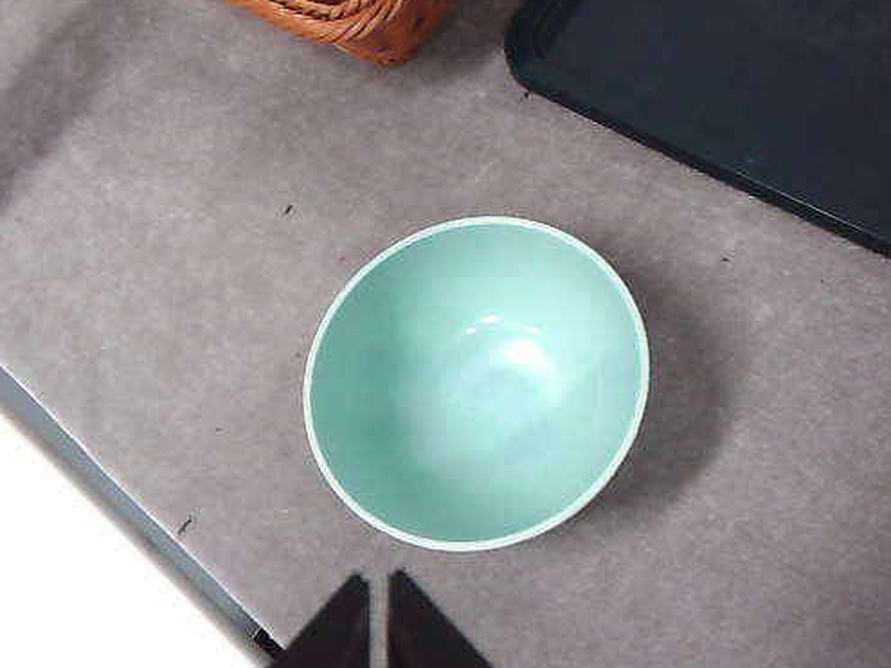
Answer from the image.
Operator: Hey, how wide's the teal bowl, in cm?
Robot: Roughly 11.9 cm
Operator: In terms of distance to the camera, which is greater: the table or the dark tray?
Robot: The table
